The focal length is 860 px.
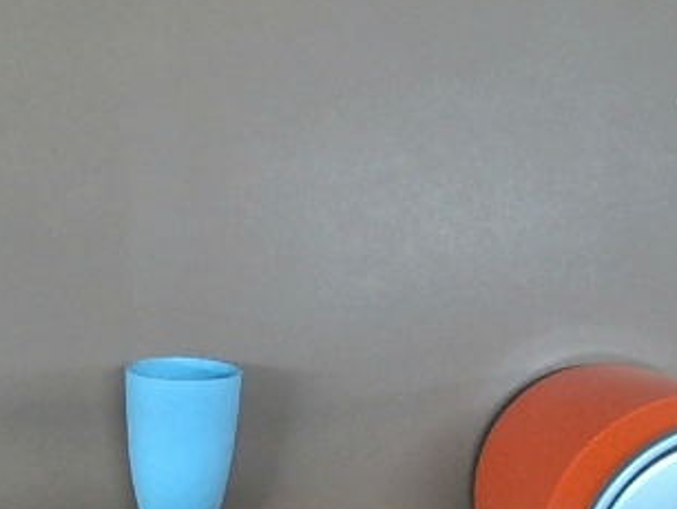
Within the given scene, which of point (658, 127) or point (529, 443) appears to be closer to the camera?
point (529, 443)

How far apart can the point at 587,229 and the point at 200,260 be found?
0.906ft

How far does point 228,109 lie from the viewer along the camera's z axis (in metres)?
0.610

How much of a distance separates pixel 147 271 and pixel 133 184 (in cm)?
6.1

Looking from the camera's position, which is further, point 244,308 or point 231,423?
point 244,308

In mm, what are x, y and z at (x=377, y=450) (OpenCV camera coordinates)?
(28, 143, 612)

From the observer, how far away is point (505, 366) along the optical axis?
61.7 cm

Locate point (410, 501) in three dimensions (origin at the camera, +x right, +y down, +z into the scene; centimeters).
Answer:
(5.3, 18.1, 61.2)

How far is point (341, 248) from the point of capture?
613 mm

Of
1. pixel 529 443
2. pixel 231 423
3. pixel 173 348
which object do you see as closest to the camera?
pixel 529 443

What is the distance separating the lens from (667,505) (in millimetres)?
417

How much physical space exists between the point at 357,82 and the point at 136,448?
294mm

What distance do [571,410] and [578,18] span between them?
28.1 centimetres

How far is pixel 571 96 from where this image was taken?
62.2cm

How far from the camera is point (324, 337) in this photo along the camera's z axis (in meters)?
0.611

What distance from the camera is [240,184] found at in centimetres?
61.0

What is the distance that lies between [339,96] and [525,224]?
0.521ft

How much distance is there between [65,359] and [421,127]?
0.987 feet

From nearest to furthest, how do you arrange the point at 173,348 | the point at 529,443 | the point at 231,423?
the point at 529,443
the point at 231,423
the point at 173,348

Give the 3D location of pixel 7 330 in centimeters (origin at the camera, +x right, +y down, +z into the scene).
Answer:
(-23.5, 5.4, 60.0)

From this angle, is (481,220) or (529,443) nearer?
(529,443)

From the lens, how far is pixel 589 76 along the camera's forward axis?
623 millimetres

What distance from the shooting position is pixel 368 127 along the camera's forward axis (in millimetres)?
615
